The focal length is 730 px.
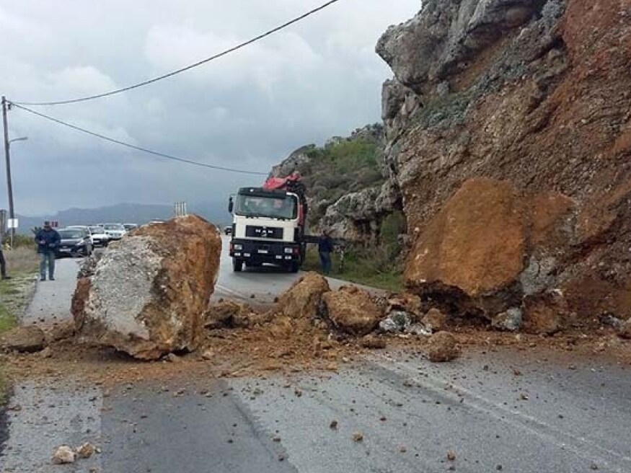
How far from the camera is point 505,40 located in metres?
20.4

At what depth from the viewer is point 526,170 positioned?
50.6ft

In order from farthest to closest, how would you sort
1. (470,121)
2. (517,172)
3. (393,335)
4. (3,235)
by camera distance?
1. (3,235)
2. (470,121)
3. (517,172)
4. (393,335)

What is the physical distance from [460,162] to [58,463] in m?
14.4

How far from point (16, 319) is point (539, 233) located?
962cm

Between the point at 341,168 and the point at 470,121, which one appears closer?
the point at 470,121

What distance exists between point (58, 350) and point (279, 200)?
15856mm

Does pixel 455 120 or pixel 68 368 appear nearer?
pixel 68 368

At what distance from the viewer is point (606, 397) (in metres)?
7.46

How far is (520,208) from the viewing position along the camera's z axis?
12.8 m

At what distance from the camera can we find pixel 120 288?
9.53 metres

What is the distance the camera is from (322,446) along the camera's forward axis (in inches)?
239

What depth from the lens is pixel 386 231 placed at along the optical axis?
2579 cm

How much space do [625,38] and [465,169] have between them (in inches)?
195

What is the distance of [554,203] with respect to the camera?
43.2ft

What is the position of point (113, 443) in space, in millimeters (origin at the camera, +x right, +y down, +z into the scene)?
(-1732, 1779, 6256)

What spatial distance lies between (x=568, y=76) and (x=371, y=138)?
43.0m

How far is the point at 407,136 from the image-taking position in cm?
2169

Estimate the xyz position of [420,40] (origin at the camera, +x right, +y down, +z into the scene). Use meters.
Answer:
(3.65, -6.86, 25.25)

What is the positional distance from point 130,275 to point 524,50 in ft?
39.6

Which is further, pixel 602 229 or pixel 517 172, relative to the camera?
pixel 517 172

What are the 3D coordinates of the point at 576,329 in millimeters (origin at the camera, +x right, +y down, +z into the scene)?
(3991, 1417, 11014)

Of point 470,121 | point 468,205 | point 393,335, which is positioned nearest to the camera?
point 393,335
